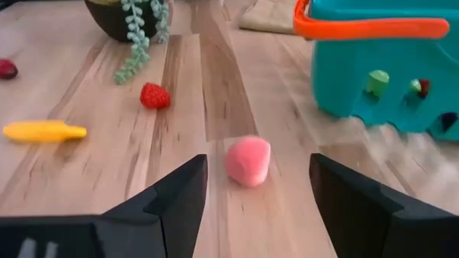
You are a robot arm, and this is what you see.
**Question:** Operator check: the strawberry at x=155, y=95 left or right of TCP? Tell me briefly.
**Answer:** Measured against the claw, the strawberry at x=155, y=95 lies left.

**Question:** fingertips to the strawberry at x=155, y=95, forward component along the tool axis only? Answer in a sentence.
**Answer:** In the gripper's forward direction, the gap from the tips to the strawberry at x=155, y=95 measures 4.7 inches.

